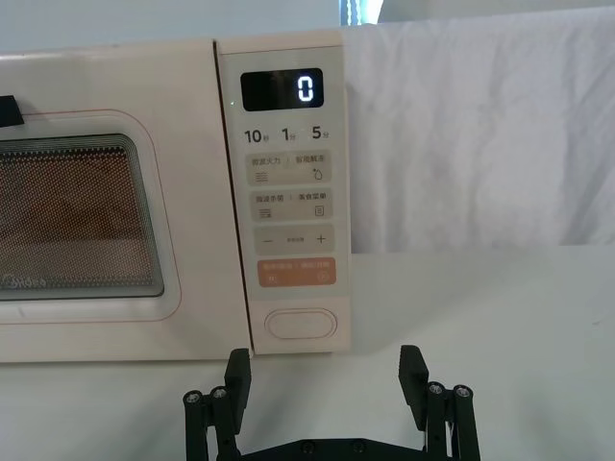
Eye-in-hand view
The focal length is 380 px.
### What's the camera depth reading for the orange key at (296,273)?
Roughly 11.3 inches

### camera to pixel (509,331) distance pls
Roughly 13.6 inches

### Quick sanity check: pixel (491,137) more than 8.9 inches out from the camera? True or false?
True

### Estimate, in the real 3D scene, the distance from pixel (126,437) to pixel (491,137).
Roughly 22.4 inches

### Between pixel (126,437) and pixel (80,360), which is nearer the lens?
Pixel (126,437)

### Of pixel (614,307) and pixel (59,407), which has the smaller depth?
Pixel (59,407)

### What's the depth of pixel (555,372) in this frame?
Roughly 11.7 inches

